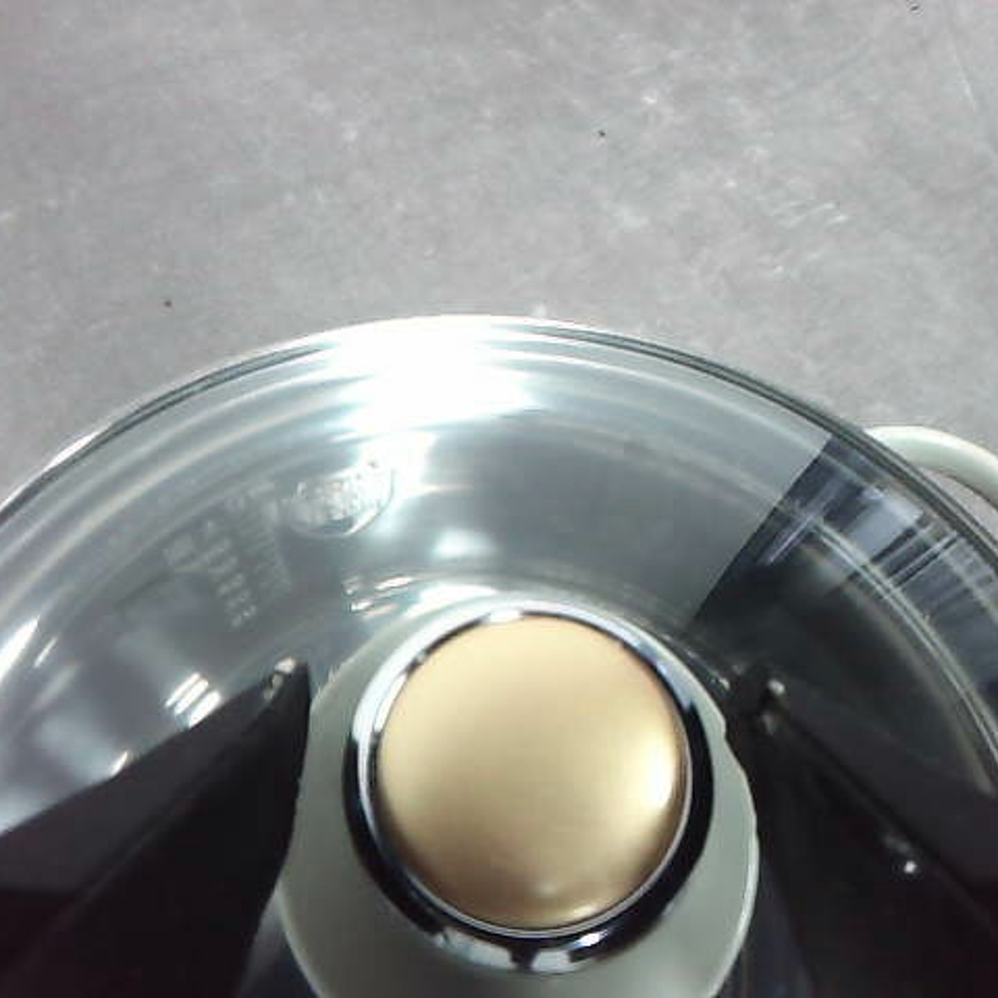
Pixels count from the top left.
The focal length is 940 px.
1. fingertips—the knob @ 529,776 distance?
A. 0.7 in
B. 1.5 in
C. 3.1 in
A.
